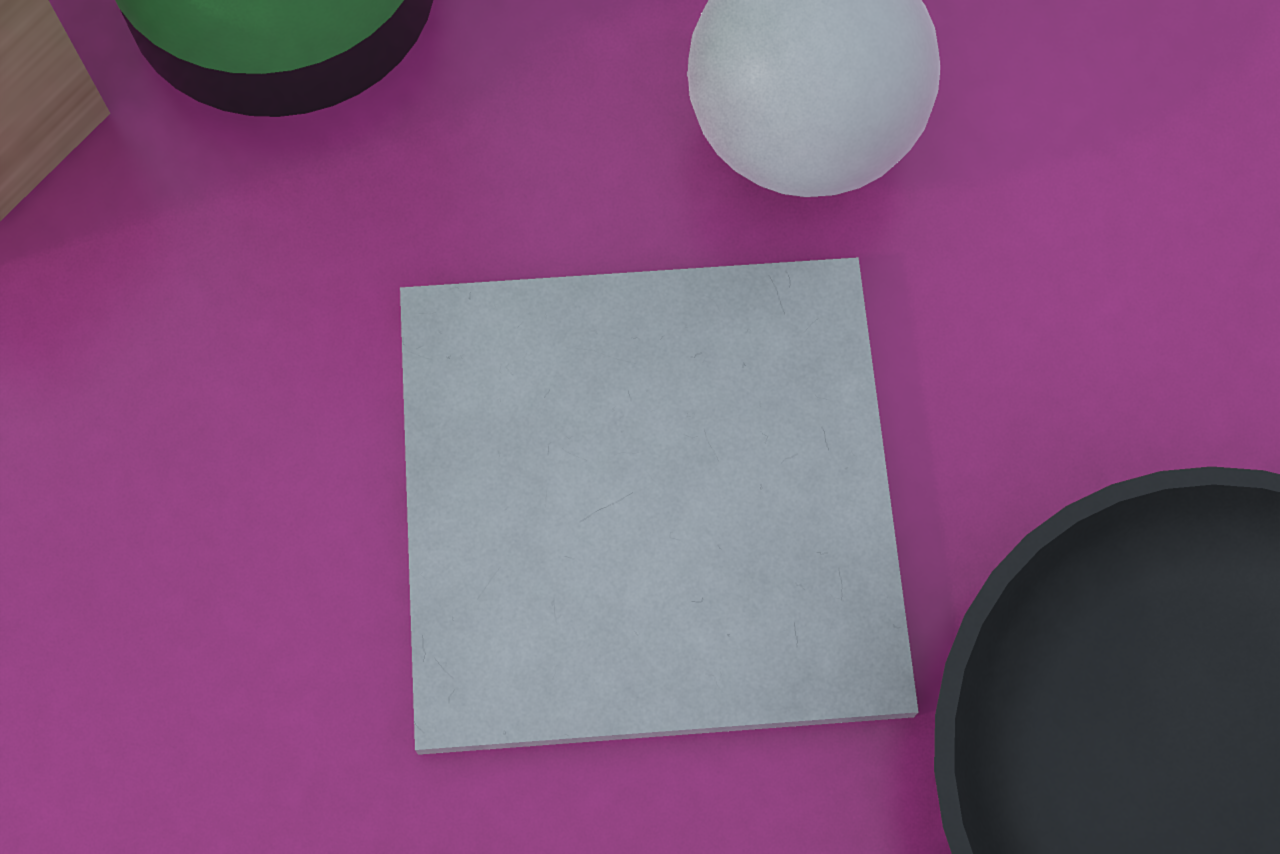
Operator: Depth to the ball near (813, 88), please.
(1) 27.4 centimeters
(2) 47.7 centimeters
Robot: (1)
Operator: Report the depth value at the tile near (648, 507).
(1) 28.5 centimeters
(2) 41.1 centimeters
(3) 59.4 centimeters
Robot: (1)
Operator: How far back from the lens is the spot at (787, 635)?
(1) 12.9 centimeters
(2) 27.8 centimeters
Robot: (2)
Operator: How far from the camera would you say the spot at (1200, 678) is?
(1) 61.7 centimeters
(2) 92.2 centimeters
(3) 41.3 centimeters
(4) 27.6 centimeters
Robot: (4)
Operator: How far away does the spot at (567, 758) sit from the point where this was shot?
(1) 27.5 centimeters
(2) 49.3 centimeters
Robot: (1)
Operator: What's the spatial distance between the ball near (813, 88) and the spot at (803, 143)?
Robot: 1.0 centimeters
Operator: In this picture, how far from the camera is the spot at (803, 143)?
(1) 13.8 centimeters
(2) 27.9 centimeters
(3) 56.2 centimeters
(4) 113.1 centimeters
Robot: (2)
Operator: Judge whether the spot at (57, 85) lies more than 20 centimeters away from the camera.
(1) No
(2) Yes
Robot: (2)
